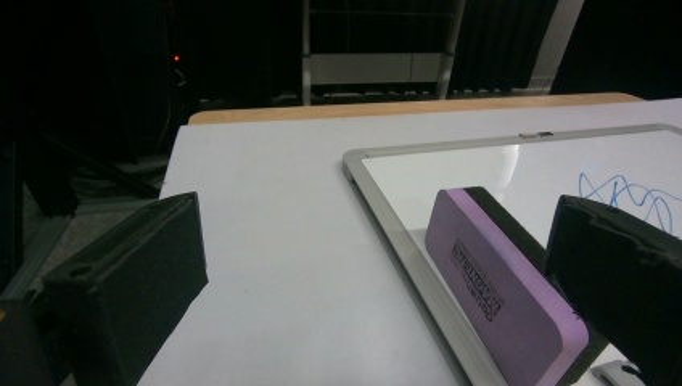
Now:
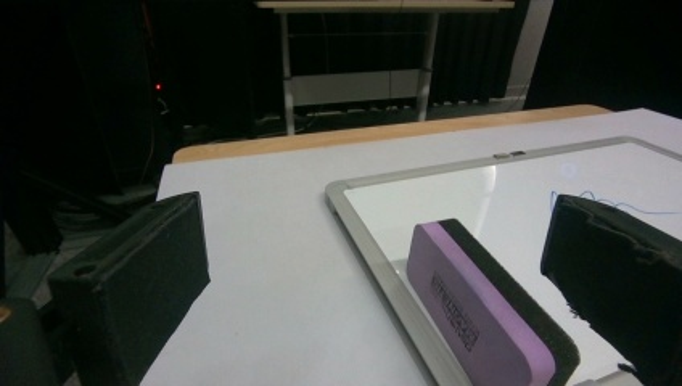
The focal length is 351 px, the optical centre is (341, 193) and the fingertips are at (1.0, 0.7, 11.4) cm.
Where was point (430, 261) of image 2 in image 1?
[453, 228]
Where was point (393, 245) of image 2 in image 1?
[411, 215]
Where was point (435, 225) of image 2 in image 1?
[460, 192]
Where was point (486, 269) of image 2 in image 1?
[514, 237]
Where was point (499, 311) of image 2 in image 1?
[528, 279]
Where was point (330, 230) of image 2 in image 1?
[346, 197]
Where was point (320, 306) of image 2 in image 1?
[333, 270]
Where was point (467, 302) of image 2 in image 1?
[491, 270]
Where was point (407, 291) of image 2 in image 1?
[425, 261]
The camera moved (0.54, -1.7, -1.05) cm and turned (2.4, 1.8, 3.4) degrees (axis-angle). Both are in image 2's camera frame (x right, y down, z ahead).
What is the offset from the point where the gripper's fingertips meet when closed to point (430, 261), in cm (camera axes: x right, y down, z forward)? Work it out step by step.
In image 1: (453, 228)
Lens distortion: small
Corrected for the turn = (453, 228) rotated by (-2.4, -1.8, -3.4) degrees = (444, 236)
Parallax in y = 236 - 261 = -25 px
Pixels from centre = 236 - 193 = 43 px
Depth = (focal length * move down - pixels from centre * move ahead) / parallax = (351 * (-1.7) - 43 * (-1.05)) / (-25) = (-596.7 - (-45.15)) / (-25) = -551.55 / (-25) = 22.1 cm
Right of the camera = (x - centre x) * depth / focal length = (430 - 341) * 22.1 / 351 = 5.6 cm
Down from the camera = (y - centre y) * depth / focal length = (261 - 193) * 22.1 / 351 = 4.3 cm
From the fingertips = (right, down, depth) - fingertips = (5.6, 4.3, 22.1) - (1.0, 0.7, 11.4) = (4.6, 3.6, 10.7) cm
Between the fingers? no
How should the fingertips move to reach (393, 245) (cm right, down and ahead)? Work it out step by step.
In image 1: (411, 215)
Lens distortion: small
Corrected for the turn = (411, 215) rotated by (-2.4, -1.8, -3.4) degrees = (401, 226)
Parallax in y = 226 - 245 = -19 px
Pixels from centre = 226 - 193 = 33 px
Depth = (focal length * move down - pixels from centre * move ahead) / parallax = (351 * (-1.7) - 33 * (-1.05)) / (-19) = (-596.7 - (-34.65)) / (-19) = -562.05 / (-19) = 29.6 cm
Right of the camera = (x - centre x) * depth / focal length = (393 - 341) * 29.6 / 351 = 4.4 cm
Down from the camera = (y - centre y) * depth / focal length = (245 - 193) * 29.6 / 351 = 4.4 cm
From the fingertips = (right, down, depth) - fingertips = (4.4, 4.4, 29.6) - (1.0, 0.7, 11.4) = (3.4, 3.7, 18.2) cm
Between the fingers? no
